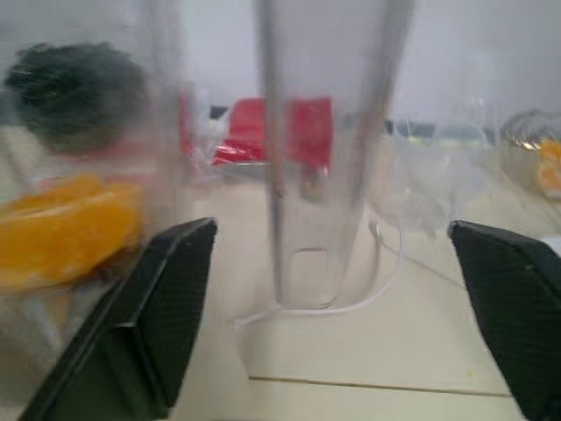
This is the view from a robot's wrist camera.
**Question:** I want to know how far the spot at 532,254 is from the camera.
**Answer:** 7 cm.

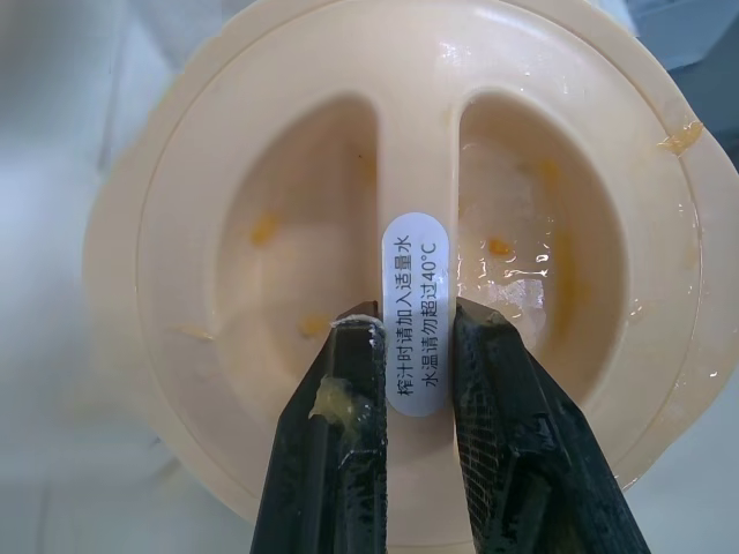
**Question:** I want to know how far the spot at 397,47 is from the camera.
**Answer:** 9 cm.

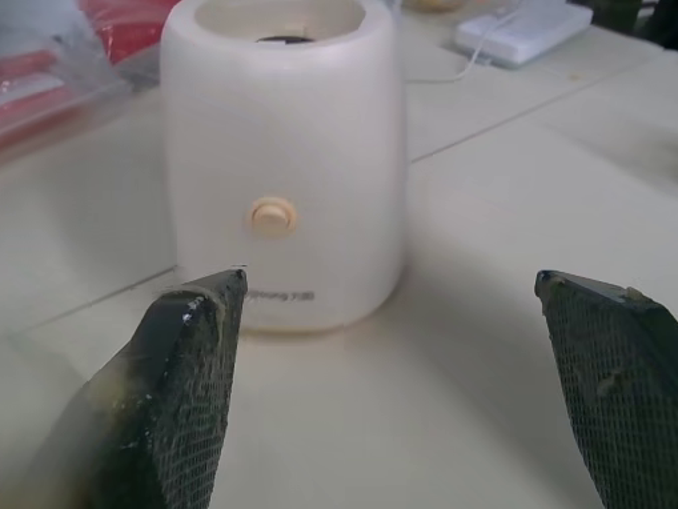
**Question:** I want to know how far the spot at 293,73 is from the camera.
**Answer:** 21 cm.

